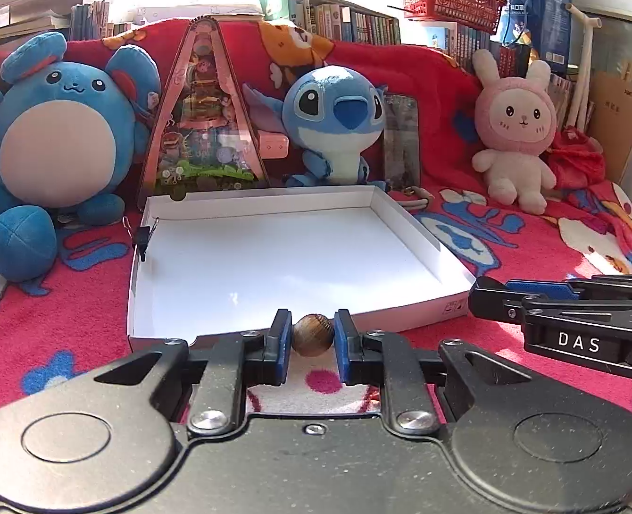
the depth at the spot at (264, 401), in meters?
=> approximately 0.223 meters
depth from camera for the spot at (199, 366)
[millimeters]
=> approximately 91 millimeters
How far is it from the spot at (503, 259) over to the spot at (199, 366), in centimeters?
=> approximately 42.0 centimeters
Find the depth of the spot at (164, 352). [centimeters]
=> approximately 8.7 centimeters
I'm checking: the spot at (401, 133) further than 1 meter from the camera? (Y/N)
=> N
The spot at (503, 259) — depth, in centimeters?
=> approximately 40.9 centimeters
